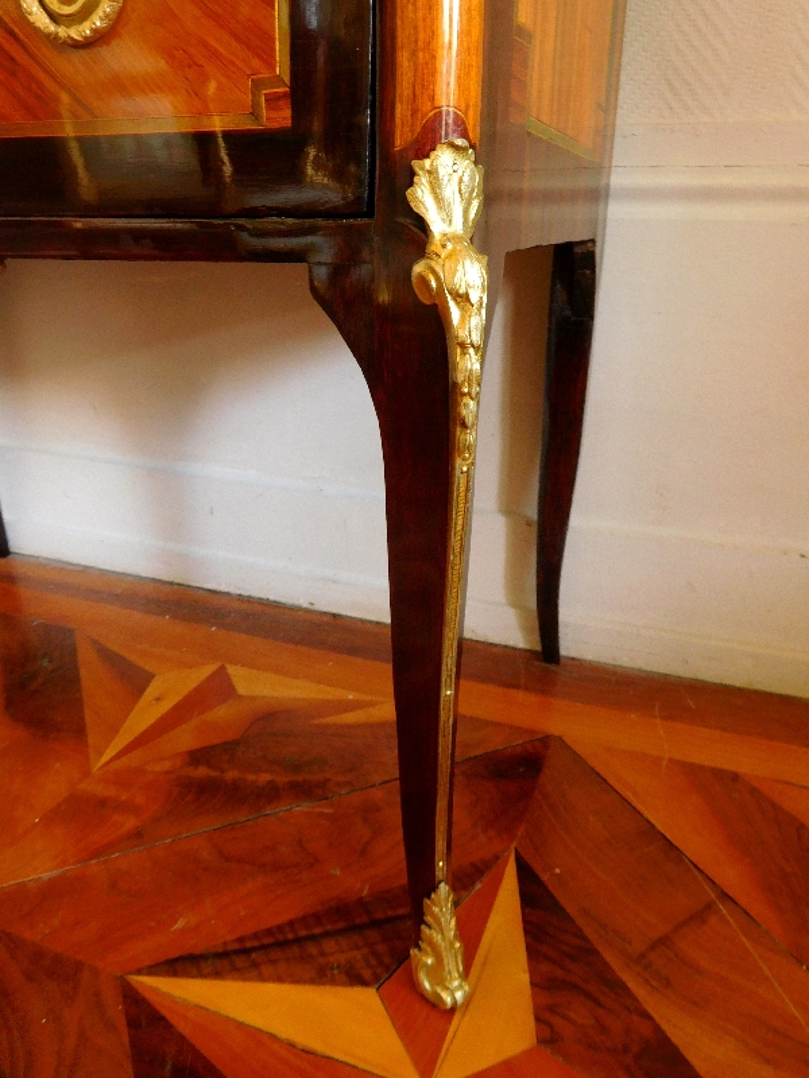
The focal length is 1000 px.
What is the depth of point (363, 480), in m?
0.974
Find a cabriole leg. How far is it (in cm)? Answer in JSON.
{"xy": [561, 422], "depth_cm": 83.7}
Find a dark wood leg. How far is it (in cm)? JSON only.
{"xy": [407, 507], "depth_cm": 48.4}
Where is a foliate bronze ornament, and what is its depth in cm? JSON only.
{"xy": [461, 328], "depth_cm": 43.5}
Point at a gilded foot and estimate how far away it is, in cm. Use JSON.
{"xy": [440, 953], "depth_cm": 55.8}
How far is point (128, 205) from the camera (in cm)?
48.8
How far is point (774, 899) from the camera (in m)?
0.651
